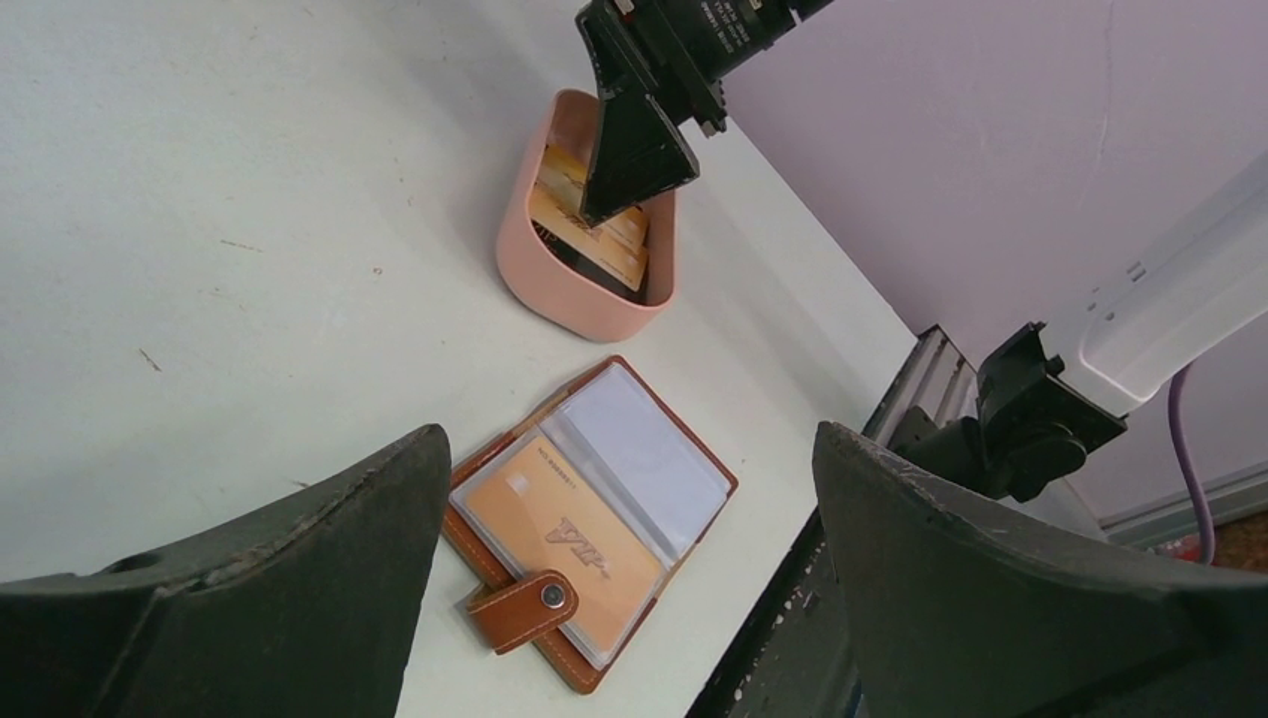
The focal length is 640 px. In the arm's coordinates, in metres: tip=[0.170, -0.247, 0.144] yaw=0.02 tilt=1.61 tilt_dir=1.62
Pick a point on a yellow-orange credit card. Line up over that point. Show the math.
Yellow-orange credit card: at (534, 504)
Where the gripper would land: (412, 619)
Offset right in the picture ≈ 0.038 m
Offset up in the picture ≈ 0.054 m
Picture right, in the arm's axes = (cos(yaw), sin(yaw)) = (cos(0.02), sin(0.02)) = (1.000, 0.020)
Picture up, in the arm's axes = (-sin(yaw), cos(yaw)) = (-0.020, 1.000)
Move = offset right · picture right + offset up · picture up = 0.038 · (1.000, 0.020) + 0.054 · (-0.020, 1.000) = (0.037, 0.055) m
Target = tip + move = (0.170, -0.247) + (0.037, 0.055) = (0.207, -0.192) m
Length of the move = √(0.037² + 0.055²) = 0.066 m
Already lined up (within 0.02 m)? 0.066 ≥ 0.02, so no
